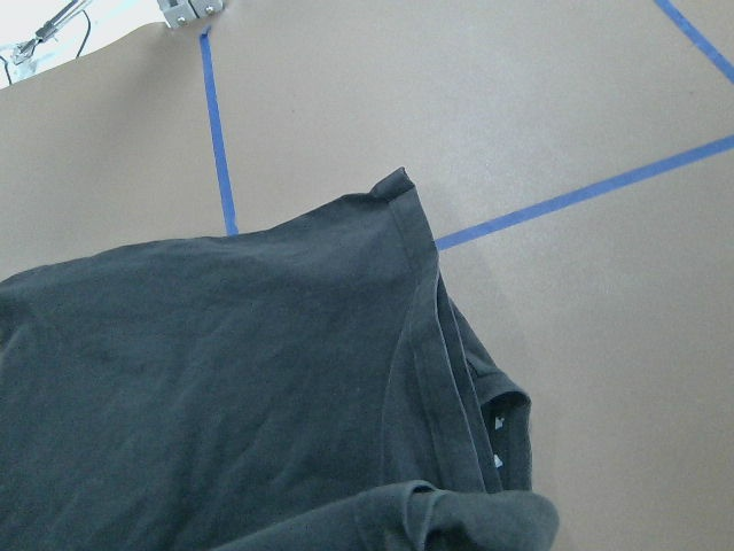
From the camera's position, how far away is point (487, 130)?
41.8cm

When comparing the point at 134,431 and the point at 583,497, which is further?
the point at 134,431

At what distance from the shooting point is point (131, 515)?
319mm

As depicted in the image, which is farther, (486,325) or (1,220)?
(1,220)

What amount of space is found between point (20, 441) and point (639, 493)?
39.0cm

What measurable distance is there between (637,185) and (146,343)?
35.9cm

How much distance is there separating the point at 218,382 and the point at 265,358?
3.5cm

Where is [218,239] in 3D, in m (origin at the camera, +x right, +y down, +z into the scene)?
(-0.117, -0.027, 0.414)

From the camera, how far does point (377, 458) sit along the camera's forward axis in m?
0.30

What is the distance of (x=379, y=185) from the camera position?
0.40 m

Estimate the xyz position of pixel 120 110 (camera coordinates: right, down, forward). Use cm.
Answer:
(-25.1, -16.5, 53.7)

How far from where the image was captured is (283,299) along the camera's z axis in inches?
14.39

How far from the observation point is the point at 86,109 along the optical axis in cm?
55.2

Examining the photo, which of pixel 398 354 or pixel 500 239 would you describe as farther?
pixel 500 239

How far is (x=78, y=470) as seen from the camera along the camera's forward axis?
13.42 inches

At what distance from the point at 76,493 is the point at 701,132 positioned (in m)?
0.48

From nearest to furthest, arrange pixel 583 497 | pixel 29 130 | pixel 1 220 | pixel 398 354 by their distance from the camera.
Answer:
pixel 583 497 → pixel 398 354 → pixel 1 220 → pixel 29 130

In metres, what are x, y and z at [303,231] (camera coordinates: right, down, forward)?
(-0.050, -0.032, 0.405)

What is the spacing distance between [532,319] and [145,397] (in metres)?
0.26

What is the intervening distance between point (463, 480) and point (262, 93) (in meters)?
0.39

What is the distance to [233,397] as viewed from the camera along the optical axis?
0.34 m

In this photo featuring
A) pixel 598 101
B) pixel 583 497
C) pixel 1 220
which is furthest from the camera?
pixel 1 220

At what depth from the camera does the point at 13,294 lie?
414 millimetres
